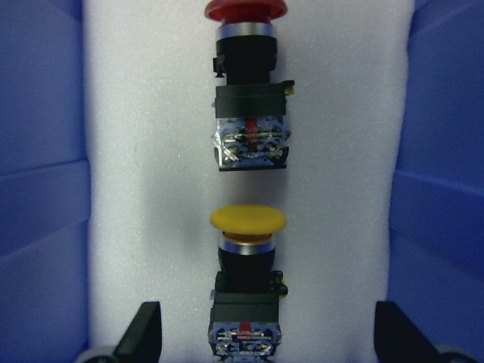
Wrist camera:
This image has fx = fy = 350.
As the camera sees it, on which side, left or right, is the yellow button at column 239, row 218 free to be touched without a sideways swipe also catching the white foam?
right
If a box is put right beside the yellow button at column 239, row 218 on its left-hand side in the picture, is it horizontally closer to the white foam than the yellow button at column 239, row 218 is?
yes
